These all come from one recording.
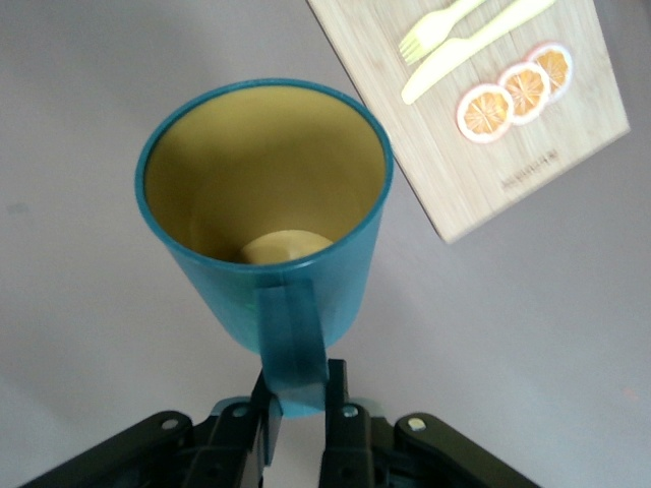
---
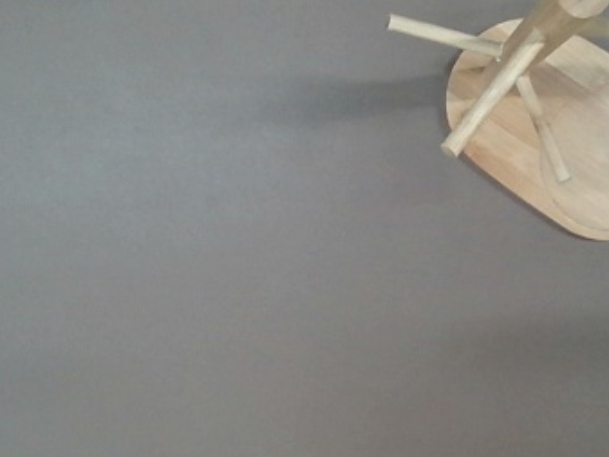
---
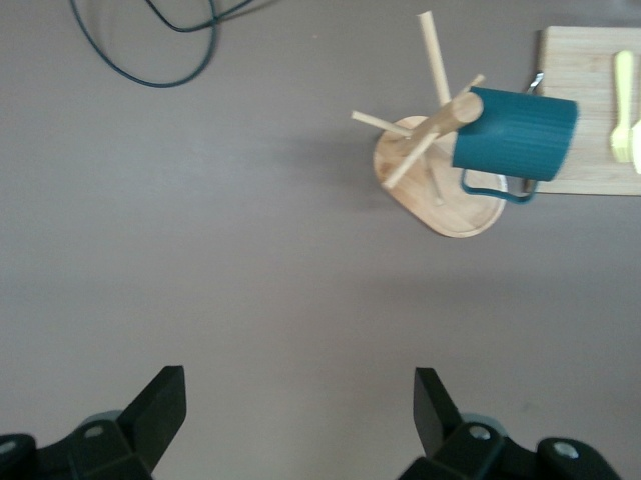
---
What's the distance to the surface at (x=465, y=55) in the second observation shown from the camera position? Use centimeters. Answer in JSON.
{"value_cm": 57.4}
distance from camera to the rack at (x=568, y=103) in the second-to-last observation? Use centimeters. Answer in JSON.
{"value_cm": 56.6}
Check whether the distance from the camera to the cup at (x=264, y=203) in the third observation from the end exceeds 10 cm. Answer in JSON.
{"value": true}
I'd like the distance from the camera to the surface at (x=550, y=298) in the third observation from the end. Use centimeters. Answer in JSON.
{"value_cm": 53.2}
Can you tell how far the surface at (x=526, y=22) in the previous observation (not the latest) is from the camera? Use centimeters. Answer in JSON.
{"value_cm": 36.3}
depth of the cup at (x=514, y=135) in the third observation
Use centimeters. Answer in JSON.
{"value_cm": 34.7}
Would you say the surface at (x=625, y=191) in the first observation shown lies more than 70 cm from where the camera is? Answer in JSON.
{"value": false}
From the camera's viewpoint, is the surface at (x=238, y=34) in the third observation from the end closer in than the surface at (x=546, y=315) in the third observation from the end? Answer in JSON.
{"value": true}
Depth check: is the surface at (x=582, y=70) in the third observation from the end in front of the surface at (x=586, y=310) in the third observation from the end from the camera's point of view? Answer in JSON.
{"value": true}
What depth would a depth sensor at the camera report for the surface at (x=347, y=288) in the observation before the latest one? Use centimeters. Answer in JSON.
{"value_cm": 60.9}
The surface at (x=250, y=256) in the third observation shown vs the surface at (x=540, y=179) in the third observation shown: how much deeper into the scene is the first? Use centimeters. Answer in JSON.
{"value_cm": 24.7}
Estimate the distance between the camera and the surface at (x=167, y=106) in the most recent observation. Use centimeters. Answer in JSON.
{"value_cm": 59.5}
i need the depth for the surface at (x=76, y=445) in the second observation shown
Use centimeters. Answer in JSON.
{"value_cm": 65.1}
